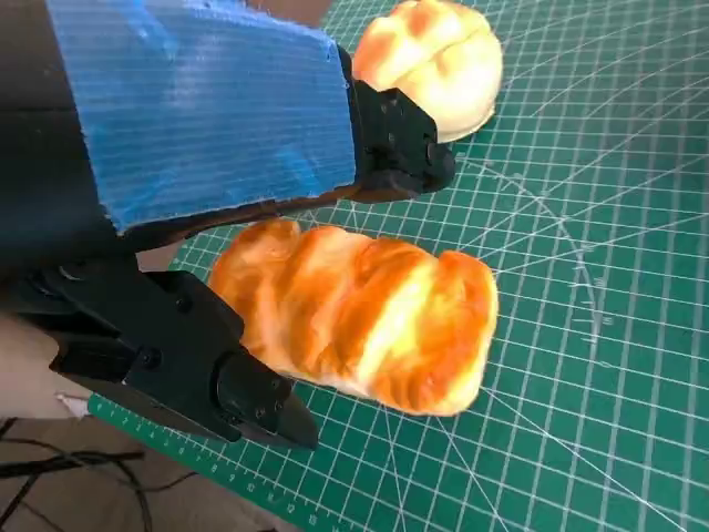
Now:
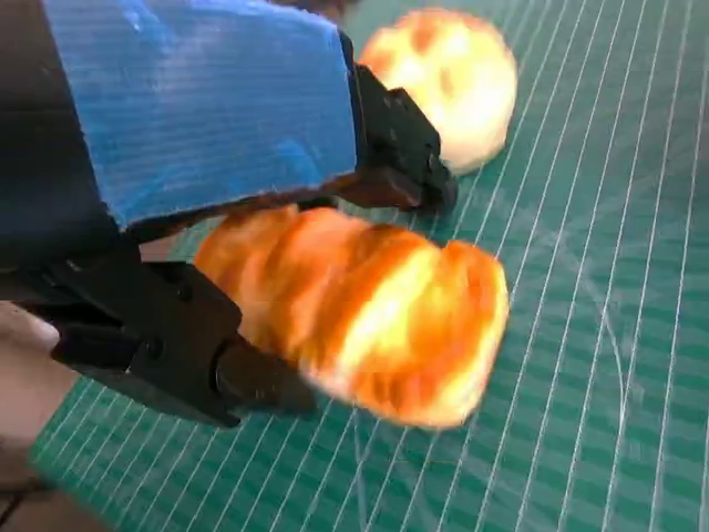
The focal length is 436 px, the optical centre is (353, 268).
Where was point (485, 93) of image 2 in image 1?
[475, 73]
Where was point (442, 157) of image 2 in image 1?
[439, 137]
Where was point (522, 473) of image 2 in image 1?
[514, 394]
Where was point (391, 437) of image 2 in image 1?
hidden
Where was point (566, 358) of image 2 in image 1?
[548, 301]
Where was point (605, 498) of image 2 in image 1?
[578, 406]
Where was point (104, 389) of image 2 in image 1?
hidden
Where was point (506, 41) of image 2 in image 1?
[491, 16]
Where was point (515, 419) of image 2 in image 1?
[507, 352]
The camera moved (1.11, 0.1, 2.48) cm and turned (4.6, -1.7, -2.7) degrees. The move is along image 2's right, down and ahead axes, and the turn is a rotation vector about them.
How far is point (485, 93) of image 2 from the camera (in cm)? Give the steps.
Same point in image 1: (475, 73)
Lens distortion: small
Without the rotation = (475, 73) rotated by (-4.6, 1.7, 2.7) degrees = (493, 118)
Parallax in y = 118 - 93 = 25 px
Pixels from centre = 118 - 268 = -150 px
Depth = (focal length * move down - pixels from centre * move ahead) / parallax = (436 * 0.1 - (-150) * 2.48) / 25 = (43.6 - (-372)) / 25 = 415.6 / 25 = 16.6 cm
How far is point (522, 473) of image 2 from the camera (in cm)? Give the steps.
Same point in image 1: (514, 394)
Lens distortion: small
Without the rotation = (514, 394) rotated by (-4.6, 1.7, 2.7) degrees = (526, 443)
Parallax in y = 443 - 473 = -30 px
Pixels from centre = 443 - 268 = 175 px
Depth = (focal length * move down - pixels from centre * move ahead) / parallax = (436 * 0.1 - 175 * 2.48) / (-30) = (43.6 - 434) / (-30) = -390.4 / (-30) = 13.0 cm
